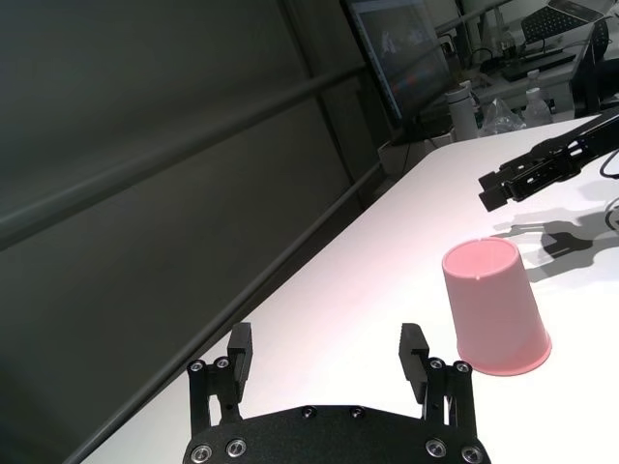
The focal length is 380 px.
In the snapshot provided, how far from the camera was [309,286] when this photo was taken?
0.509 m

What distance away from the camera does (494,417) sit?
0.245 m

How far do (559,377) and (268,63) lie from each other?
124.2 centimetres

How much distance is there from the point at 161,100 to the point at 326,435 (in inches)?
39.80

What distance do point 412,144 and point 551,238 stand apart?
2.939 feet

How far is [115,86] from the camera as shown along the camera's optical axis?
2.865ft

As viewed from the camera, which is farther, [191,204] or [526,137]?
[191,204]

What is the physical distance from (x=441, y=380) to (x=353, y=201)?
1.352 meters

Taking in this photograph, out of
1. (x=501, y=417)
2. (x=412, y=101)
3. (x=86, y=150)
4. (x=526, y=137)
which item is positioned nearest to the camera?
(x=501, y=417)

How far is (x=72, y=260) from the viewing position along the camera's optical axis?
75.3 cm

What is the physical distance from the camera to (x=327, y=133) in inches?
57.90

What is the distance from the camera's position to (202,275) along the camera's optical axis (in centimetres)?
99.3

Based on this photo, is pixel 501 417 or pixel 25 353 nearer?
pixel 501 417

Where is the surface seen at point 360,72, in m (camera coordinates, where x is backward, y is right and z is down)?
(-1.321, 0.188, -0.554)

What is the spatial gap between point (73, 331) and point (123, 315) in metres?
0.100

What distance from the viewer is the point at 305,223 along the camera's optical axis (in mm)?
1333

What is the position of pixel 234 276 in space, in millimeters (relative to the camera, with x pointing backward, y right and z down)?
(-1078, -204, 130)

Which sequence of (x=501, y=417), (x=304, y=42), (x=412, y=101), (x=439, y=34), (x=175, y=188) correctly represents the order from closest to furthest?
1. (x=501, y=417)
2. (x=175, y=188)
3. (x=412, y=101)
4. (x=304, y=42)
5. (x=439, y=34)

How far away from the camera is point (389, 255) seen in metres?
0.501

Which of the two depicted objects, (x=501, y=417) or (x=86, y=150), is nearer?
(x=501, y=417)

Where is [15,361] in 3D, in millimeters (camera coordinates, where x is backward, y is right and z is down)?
(-669, -518, 231)

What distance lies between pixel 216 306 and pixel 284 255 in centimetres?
23.8

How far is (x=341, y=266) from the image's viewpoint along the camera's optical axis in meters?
0.526
